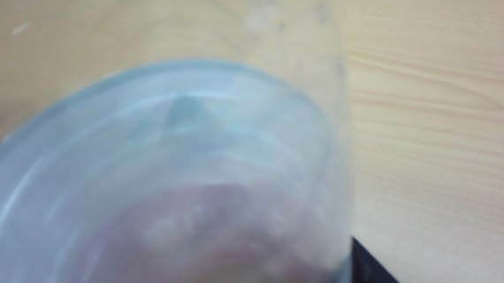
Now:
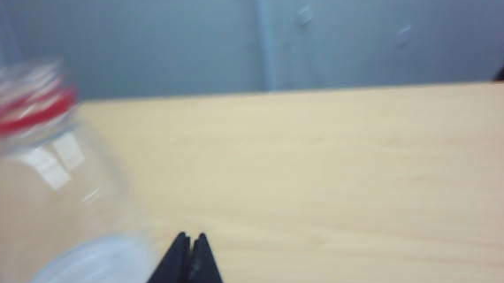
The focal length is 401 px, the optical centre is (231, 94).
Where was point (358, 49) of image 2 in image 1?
out of view
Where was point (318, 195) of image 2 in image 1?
[475, 37]
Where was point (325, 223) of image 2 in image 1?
[493, 81]
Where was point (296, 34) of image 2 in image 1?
out of view
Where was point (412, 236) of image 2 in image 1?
out of view
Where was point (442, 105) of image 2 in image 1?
out of view
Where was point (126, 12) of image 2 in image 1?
out of view
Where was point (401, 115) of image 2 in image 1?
out of view
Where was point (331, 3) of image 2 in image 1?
out of view
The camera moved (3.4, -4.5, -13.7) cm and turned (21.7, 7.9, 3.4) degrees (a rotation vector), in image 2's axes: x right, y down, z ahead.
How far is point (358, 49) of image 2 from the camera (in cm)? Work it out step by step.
Same point in image 1: out of view, so can't triangulate
Depth ≈ 176.0 cm
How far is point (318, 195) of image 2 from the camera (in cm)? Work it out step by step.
Same point in image 1: (475, 37)
Lens distortion: small
Without the rotation = (475, 37) rotated by (-21.7, -7.9, -3.4) degrees = (408, 178)
Parallax in x = 408 − 318 = 90 px
Pixels from centre = 408 − 231 = 177 px
Depth = (focal length × move right − pixels from centre × move ahead) ÷ parallax = (401 × 3.4 − 177 × (-13.7)) ÷ 90 = (1363.4 − (-2424.9)) ÷ 90 = 3788.3 ÷ 90 = 42.1 cm
